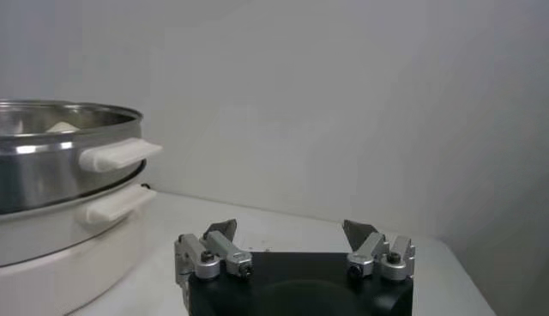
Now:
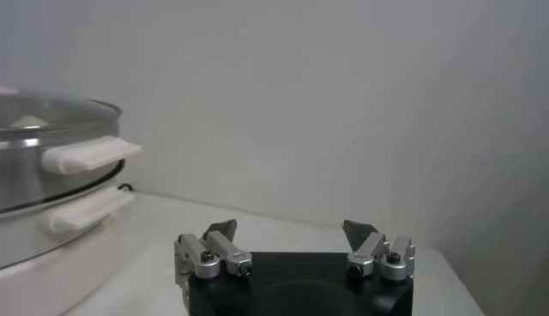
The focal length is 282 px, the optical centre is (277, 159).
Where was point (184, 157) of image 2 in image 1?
[198, 157]
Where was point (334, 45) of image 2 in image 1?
[339, 48]
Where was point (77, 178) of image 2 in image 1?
[108, 176]
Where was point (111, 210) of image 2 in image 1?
[136, 205]
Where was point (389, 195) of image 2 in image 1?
[396, 191]
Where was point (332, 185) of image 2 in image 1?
[340, 183]
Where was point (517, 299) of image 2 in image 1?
[526, 293]
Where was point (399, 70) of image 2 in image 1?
[403, 71]
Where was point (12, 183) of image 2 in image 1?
[55, 180]
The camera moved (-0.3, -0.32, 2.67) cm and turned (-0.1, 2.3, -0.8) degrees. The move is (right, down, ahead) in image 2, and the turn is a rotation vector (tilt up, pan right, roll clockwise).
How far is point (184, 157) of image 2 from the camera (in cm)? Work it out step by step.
Match in image 1: (198, 157)
Lens distortion: small
With the camera's turn undone = (198, 157) rotated by (0.1, -2.3, 0.8) degrees = (186, 155)
Disparity in x = 186 - 184 = 2 px, too small to triangulate
Estimated depth ≈ 60.7 cm
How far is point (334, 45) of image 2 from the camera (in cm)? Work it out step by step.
Match in image 1: (339, 48)
Lens distortion: small
With the camera's turn undone = (339, 48) rotated by (0.1, -2.3, 0.8) degrees = (329, 49)
Disparity in x = 329 - 334 = -5 px, too small to triangulate
Estimated depth ≈ 50.1 cm
